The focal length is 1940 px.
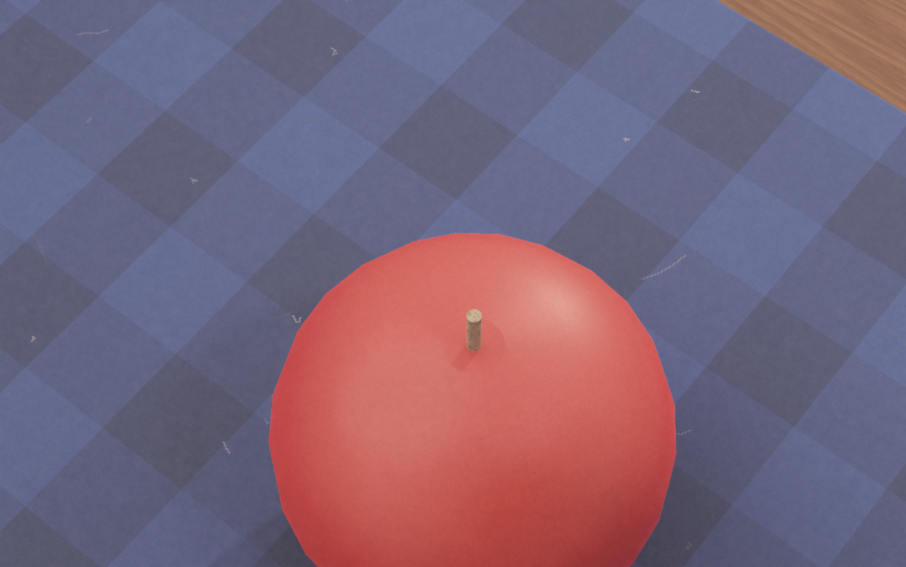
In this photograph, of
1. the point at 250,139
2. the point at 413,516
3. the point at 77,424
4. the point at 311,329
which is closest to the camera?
the point at 413,516

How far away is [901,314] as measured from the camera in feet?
1.346

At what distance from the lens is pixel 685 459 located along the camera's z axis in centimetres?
39.3

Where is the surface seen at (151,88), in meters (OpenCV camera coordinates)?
(-0.068, -0.044, 0.441)

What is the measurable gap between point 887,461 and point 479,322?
115 millimetres

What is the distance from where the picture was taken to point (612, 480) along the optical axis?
33.0 centimetres

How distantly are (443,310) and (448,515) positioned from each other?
35 mm

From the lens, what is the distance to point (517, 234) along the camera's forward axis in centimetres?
42.1

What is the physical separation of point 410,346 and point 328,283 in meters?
0.087

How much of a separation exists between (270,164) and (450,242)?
92 mm

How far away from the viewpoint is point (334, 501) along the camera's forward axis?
1.088 ft

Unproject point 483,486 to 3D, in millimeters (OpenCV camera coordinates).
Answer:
(5, 34, 322)

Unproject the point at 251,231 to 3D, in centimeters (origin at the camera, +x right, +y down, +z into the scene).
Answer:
(-4.4, -1.1, 42.1)

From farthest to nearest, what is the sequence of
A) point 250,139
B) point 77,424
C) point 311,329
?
point 250,139, point 77,424, point 311,329

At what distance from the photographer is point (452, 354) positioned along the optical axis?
1.075ft

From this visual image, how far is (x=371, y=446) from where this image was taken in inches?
12.84

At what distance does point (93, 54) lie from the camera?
17.54 inches

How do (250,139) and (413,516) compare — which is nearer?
(413,516)

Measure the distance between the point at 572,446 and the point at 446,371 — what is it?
0.025 m

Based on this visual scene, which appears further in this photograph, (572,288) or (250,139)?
(250,139)

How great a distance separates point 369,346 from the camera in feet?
1.090

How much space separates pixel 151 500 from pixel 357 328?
0.078 metres

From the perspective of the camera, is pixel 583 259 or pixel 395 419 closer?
pixel 395 419
